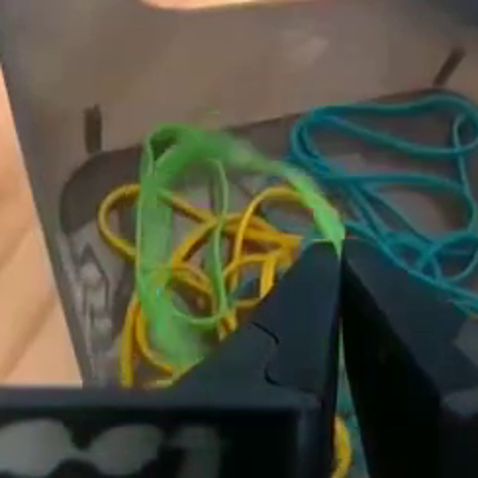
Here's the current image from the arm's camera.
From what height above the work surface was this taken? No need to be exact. 0.18 m
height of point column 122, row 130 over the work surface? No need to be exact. 0.00 m
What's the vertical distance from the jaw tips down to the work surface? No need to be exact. 0.09 m
